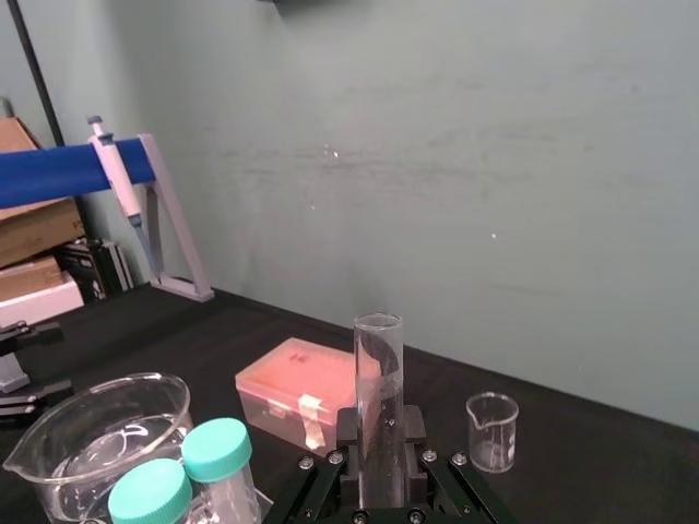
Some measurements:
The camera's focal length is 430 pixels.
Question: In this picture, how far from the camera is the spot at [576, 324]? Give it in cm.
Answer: 67.2 centimeters.

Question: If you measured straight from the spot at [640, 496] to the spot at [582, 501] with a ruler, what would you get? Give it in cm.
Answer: 4.1 centimeters.

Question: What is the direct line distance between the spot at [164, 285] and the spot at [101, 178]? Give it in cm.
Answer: 22.7 centimeters.

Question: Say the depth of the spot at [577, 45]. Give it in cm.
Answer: 54.9 centimeters.

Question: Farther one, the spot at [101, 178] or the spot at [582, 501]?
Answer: The spot at [101, 178].

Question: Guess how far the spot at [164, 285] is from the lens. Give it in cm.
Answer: 77.8 centimeters.

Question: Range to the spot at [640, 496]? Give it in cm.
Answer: 30.6 centimeters.

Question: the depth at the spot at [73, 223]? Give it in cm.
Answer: 166.4 centimeters.

